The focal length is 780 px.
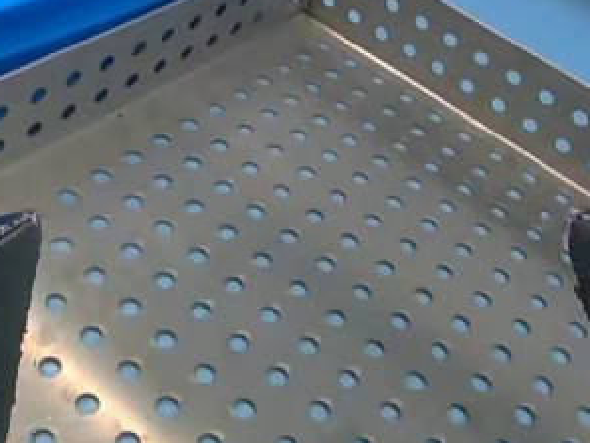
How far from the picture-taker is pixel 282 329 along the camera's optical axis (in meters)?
0.246

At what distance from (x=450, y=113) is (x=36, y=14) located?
0.592ft

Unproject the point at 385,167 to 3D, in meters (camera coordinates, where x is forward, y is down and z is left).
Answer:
(0.308, -0.022, -0.035)

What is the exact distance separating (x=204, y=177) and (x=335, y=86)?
0.277ft

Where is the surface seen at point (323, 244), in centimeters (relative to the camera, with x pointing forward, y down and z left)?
(27.4, 0.7, -1.0)

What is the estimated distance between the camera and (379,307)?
0.859 ft

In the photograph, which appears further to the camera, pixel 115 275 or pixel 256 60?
pixel 256 60

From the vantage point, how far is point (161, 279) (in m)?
0.247

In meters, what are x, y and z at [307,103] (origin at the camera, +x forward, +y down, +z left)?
(0.321, -0.049, -0.005)

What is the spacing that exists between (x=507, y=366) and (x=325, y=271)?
0.211 feet

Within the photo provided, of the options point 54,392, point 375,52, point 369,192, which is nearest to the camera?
point 54,392

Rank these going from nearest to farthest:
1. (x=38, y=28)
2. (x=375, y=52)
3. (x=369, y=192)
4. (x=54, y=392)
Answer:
(x=54, y=392), (x=38, y=28), (x=369, y=192), (x=375, y=52)

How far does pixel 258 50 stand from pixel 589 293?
25.4 centimetres

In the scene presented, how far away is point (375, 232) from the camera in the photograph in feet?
0.932

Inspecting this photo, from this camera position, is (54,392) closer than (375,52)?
Yes

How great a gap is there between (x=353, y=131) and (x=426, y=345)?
0.098 metres

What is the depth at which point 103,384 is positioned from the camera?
218 mm

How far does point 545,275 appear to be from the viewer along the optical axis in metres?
0.293

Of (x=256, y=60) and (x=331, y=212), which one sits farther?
(x=256, y=60)

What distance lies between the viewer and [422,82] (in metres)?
0.347

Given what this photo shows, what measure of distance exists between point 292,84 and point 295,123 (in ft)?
0.081

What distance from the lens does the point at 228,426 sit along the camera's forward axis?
22.0 centimetres

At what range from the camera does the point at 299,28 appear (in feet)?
1.162
